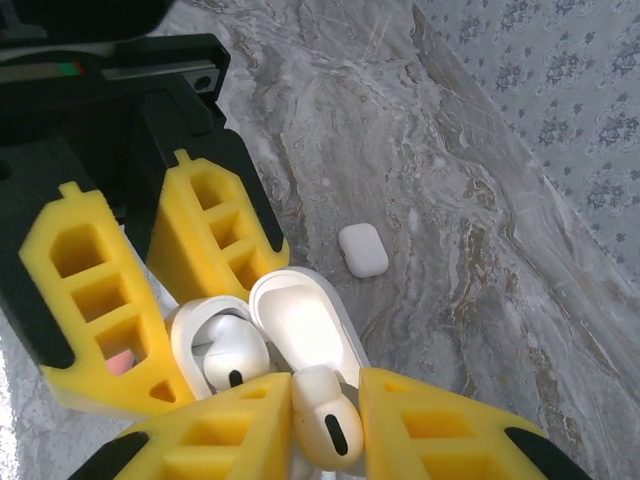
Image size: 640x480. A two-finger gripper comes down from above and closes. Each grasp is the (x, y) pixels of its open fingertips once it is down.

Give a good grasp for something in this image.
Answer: [[329, 230], [392, 277]]

